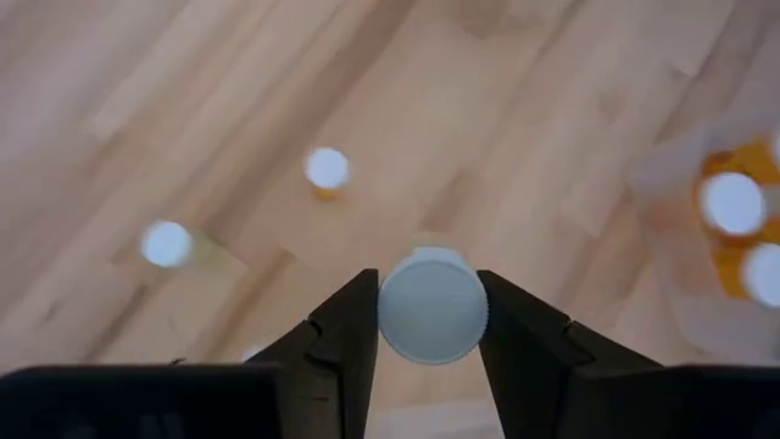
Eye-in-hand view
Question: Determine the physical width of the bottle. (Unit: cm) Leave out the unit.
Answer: 2.5

